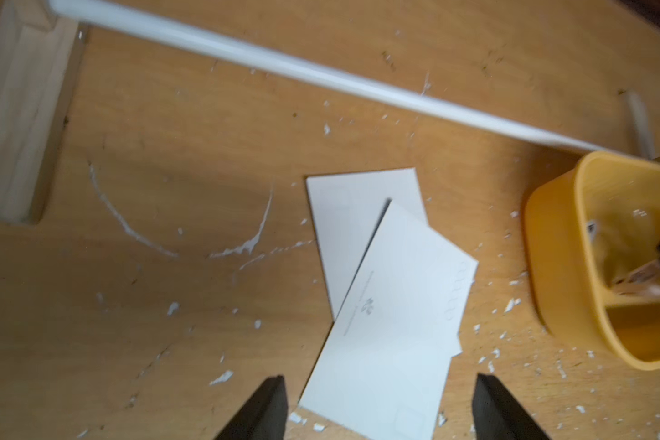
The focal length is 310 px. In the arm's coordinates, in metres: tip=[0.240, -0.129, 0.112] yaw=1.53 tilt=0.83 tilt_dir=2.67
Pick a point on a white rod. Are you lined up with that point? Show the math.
White rod: at (82, 7)
Where the gripper would land if lowered straight down: (302, 350)
Offset right in the image ~ -0.133 m
Offset up in the image ~ 0.173 m
Image right, in the arm's axes = (cos(yaw), sin(yaw)) = (cos(1.53), sin(1.53)) = (0.041, 0.999)
Image up, in the arm's axes = (-sin(yaw), cos(yaw)) = (-0.999, 0.041)
Move = offset right * image right + offset up * image up = -0.133 * (0.041, 0.999) + 0.173 * (-0.999, 0.041) = (-0.178, -0.126) m
New position = tip + move = (0.240, -0.129) + (-0.178, -0.126) = (0.062, -0.255) m
Distance to move = sqrt((-0.178)**2 + (-0.126)**2) = 0.218 m
Lined up (within 0.02 m)? 0.218 >= 0.02, so no
